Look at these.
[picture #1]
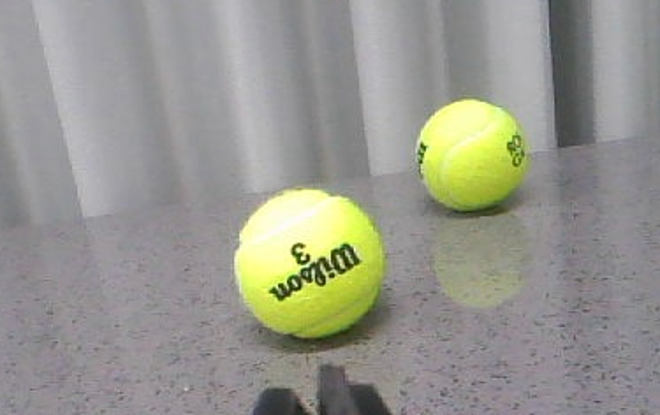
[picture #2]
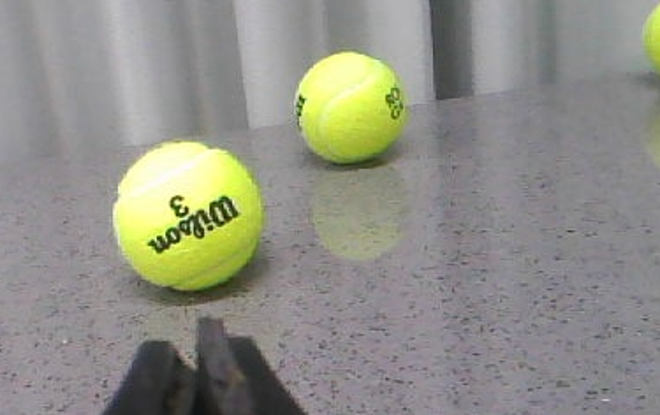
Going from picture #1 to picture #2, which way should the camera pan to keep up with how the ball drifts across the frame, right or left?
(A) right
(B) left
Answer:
B
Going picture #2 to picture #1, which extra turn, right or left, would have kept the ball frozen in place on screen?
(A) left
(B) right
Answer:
B
